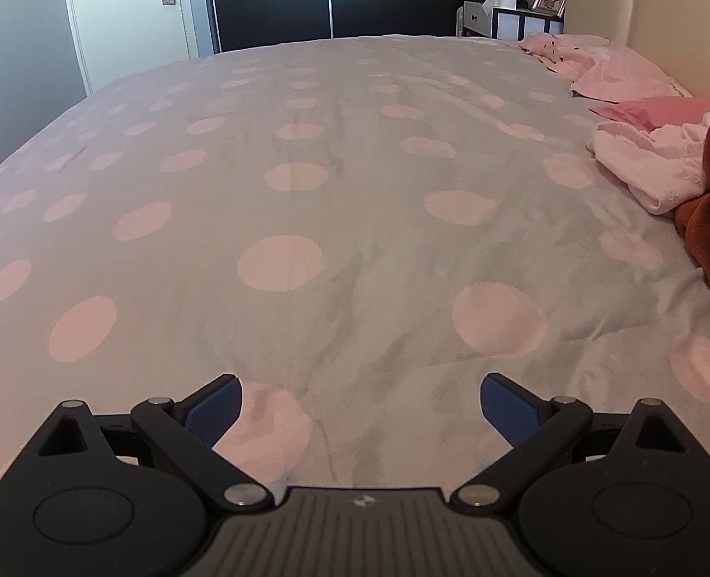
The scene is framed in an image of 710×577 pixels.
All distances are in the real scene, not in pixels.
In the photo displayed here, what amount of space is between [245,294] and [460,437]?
195 mm

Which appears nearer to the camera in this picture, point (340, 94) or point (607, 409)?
point (607, 409)

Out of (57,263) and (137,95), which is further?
(137,95)

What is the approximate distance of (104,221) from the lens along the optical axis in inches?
16.16

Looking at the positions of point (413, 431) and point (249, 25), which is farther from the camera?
point (249, 25)

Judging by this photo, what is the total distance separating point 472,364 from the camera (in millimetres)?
250

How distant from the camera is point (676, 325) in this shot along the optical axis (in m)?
0.252

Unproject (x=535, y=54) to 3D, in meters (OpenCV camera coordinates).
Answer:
(0.577, -0.754, 1.012)

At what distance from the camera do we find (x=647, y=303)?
0.273 meters

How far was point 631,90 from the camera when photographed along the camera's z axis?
27.07 inches

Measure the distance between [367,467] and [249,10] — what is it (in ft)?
8.003

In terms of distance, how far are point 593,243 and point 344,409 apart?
0.285 m

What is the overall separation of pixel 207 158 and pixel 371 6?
6.514 ft

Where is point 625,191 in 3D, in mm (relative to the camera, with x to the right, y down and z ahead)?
(340, -121, 401)

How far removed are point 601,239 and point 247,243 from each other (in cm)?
34.6

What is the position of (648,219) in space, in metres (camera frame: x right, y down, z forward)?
(0.339, -0.078, 0.359)

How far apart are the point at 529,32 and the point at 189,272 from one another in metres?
1.726

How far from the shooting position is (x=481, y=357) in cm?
25.3

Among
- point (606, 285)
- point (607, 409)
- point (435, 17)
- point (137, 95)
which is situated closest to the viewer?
point (607, 409)

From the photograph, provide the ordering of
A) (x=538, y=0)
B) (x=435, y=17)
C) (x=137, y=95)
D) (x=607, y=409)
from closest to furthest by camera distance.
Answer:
1. (x=607, y=409)
2. (x=137, y=95)
3. (x=538, y=0)
4. (x=435, y=17)

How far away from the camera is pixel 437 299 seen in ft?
0.966

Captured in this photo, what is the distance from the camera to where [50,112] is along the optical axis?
5.279 ft

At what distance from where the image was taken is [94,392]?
0.787 ft
